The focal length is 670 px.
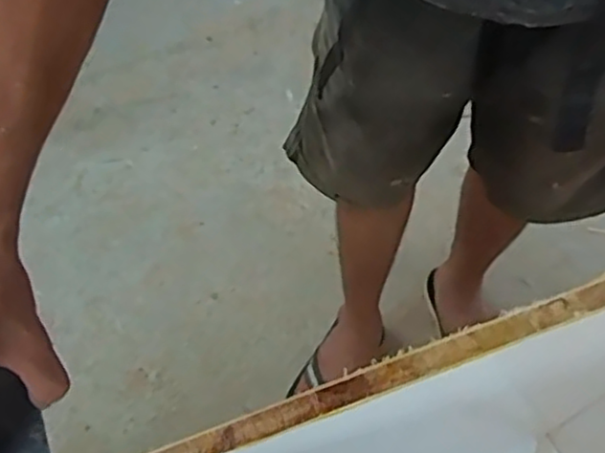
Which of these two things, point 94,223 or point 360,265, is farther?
point 94,223

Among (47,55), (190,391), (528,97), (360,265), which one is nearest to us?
(47,55)

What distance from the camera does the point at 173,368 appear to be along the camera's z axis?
3.790 ft

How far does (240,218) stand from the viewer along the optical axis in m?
1.31

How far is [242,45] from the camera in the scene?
1551mm

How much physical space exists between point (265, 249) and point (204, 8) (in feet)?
2.20

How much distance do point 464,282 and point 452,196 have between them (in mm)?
220

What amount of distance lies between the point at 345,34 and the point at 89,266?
0.80 m

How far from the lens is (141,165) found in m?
1.36

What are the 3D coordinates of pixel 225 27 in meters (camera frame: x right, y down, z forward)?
(-0.184, -0.475, 1.572)

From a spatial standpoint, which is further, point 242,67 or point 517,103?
point 242,67

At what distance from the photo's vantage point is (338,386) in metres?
0.43

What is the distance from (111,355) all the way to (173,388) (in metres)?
0.12

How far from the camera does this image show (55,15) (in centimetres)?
33.9

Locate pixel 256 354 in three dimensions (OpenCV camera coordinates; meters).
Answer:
(-0.084, 0.219, 1.175)

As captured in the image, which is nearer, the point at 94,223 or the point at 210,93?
the point at 94,223

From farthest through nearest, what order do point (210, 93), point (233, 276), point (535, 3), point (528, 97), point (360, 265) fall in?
point (210, 93) > point (233, 276) > point (360, 265) > point (528, 97) > point (535, 3)

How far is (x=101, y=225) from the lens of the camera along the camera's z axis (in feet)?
4.16

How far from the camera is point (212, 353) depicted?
1.18 m

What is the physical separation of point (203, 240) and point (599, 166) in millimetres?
736

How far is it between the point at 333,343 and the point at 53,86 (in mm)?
854

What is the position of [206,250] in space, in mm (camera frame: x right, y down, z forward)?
(-185, 46, 1276)

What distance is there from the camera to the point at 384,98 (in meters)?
0.65
